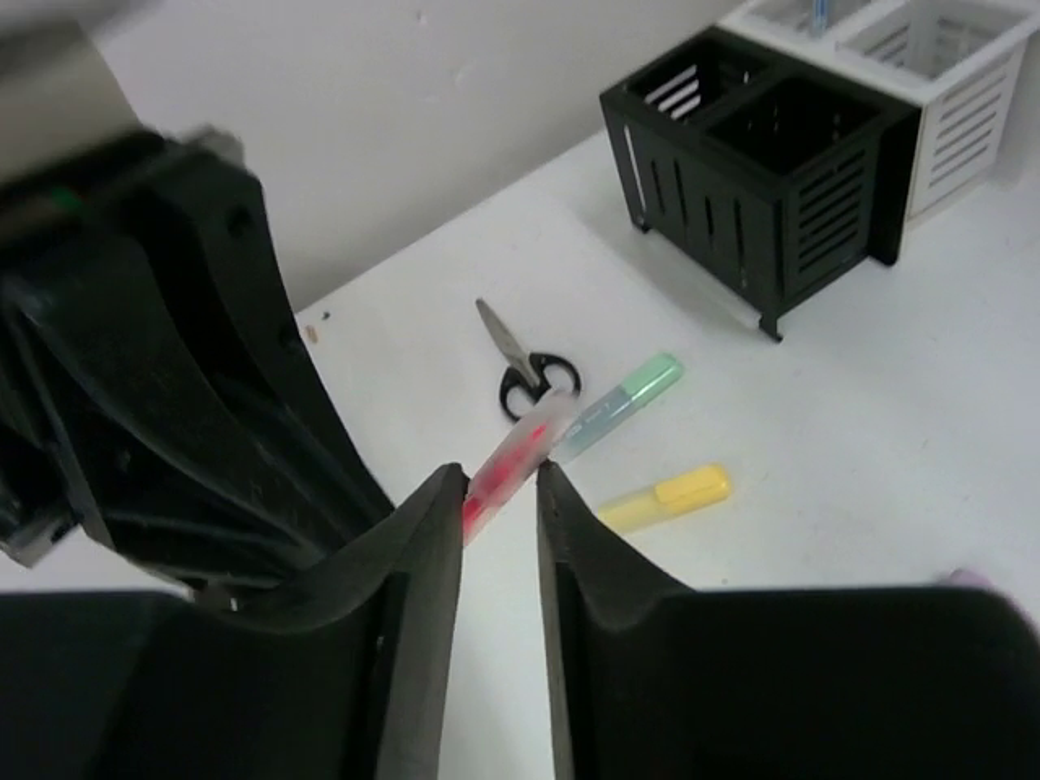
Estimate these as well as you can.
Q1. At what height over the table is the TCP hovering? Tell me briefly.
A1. To bring its tips level with the table, the hand must descend 265 mm.

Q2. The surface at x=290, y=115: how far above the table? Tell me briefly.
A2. Relative to the table, the height of the surface at x=290, y=115 is 154 mm.

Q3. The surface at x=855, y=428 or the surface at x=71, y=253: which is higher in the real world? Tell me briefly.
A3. Of the surface at x=855, y=428 and the surface at x=71, y=253, the surface at x=71, y=253 is higher.

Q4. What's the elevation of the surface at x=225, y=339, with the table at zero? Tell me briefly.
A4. The surface at x=225, y=339 is 303 mm above the table.

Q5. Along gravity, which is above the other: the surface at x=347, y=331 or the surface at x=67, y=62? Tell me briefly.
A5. Of the surface at x=347, y=331 and the surface at x=67, y=62, the surface at x=67, y=62 is higher.

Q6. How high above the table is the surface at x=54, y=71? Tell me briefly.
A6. Relative to the table, the height of the surface at x=54, y=71 is 357 mm.

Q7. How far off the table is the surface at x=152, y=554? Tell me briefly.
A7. Relative to the table, the height of the surface at x=152, y=554 is 263 mm.

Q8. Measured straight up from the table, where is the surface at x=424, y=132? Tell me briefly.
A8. The surface at x=424, y=132 is 77 mm above the table.

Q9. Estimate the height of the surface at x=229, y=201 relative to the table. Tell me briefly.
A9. Relative to the table, the height of the surface at x=229, y=201 is 326 mm.

